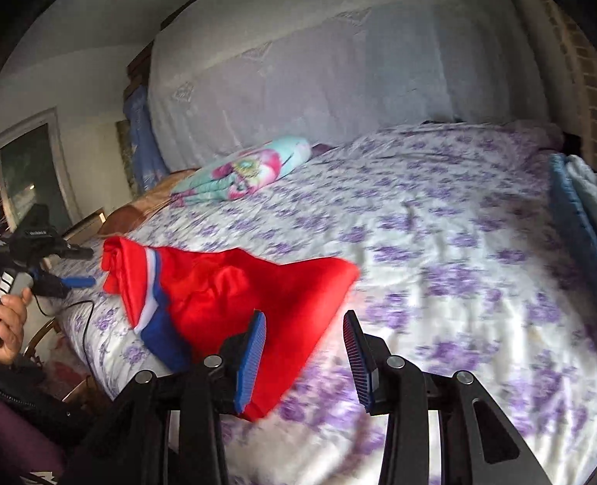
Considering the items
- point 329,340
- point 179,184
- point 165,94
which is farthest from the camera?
point 165,94

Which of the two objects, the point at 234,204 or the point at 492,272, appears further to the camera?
the point at 234,204

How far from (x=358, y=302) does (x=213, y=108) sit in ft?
3.852

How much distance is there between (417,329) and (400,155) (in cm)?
65.0

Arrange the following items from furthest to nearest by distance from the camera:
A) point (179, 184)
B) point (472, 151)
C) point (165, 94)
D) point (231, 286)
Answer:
1. point (165, 94)
2. point (179, 184)
3. point (472, 151)
4. point (231, 286)

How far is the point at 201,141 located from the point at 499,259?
1316mm

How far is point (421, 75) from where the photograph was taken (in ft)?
1.941

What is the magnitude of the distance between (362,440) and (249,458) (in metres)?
0.075

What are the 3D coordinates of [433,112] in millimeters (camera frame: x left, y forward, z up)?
(-463, 646, 460)

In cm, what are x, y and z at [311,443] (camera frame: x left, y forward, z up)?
(-0.7, 11.1, -12.6)

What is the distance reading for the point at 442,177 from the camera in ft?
1.667

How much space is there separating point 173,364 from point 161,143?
1.426 metres

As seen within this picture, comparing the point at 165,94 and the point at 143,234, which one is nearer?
the point at 143,234

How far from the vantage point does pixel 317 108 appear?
87.1cm

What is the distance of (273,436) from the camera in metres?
0.120

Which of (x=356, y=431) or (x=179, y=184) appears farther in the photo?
(x=179, y=184)

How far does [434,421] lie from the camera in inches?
3.89

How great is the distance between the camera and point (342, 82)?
0.767 m

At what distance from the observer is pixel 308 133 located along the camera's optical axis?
94.8cm

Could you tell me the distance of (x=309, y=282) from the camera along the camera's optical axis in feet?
0.653

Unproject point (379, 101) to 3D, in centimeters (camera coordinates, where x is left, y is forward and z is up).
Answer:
(-29.0, 73.1, 51.8)

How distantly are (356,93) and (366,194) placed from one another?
53.7 centimetres

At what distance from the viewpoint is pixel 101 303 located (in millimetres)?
315
